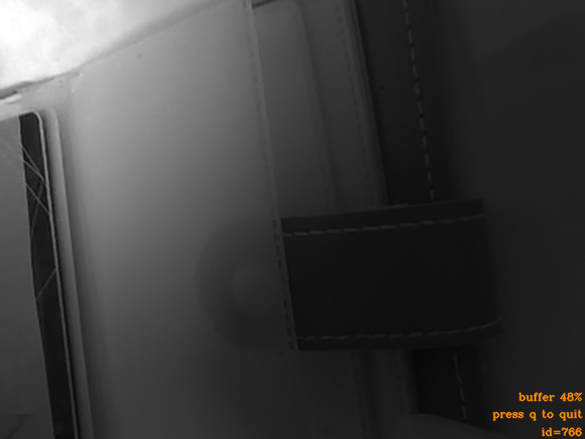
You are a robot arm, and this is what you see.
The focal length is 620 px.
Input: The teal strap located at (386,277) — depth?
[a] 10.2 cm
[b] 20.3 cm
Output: [a]
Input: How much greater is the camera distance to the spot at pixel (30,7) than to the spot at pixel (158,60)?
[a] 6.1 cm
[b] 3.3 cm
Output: [b]
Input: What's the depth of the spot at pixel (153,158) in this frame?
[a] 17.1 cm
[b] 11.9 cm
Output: [b]
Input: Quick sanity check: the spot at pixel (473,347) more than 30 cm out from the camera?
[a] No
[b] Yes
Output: [a]
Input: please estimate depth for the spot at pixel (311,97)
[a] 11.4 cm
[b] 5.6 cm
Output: [a]
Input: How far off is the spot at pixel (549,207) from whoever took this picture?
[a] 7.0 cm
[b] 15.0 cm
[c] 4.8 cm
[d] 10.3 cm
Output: [d]
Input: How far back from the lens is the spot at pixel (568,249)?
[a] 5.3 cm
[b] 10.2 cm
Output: [b]
